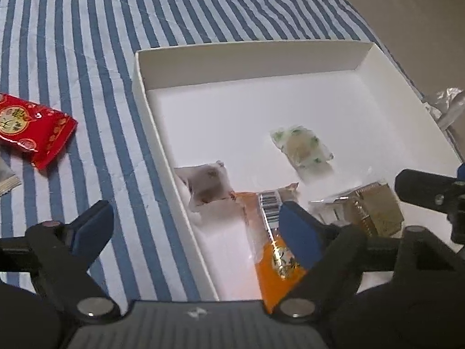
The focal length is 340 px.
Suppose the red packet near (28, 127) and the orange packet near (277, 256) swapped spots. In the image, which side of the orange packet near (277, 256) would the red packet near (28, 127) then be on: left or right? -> right
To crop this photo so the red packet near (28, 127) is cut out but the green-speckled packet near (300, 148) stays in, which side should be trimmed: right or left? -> left
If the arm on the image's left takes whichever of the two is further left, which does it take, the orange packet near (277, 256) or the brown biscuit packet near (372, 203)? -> the orange packet
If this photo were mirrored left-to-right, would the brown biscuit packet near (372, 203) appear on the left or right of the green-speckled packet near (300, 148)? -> left
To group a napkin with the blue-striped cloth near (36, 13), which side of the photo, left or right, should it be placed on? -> left
